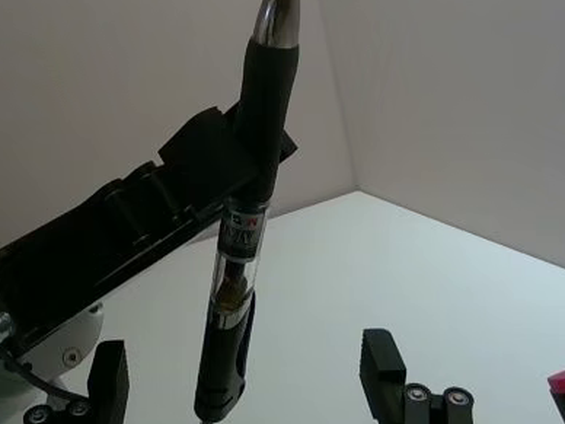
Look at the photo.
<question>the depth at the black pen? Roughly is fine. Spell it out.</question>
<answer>Fourteen centimetres</answer>
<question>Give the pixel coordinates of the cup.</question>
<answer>Not in the image</answer>
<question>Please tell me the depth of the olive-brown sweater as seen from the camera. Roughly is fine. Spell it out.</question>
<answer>No olive-brown sweater visible</answer>
